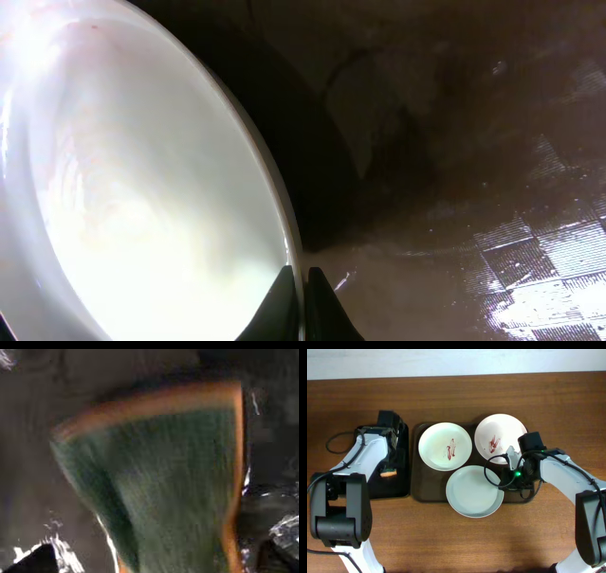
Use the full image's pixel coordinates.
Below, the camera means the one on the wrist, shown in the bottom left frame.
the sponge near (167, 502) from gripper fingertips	2.5 centimetres
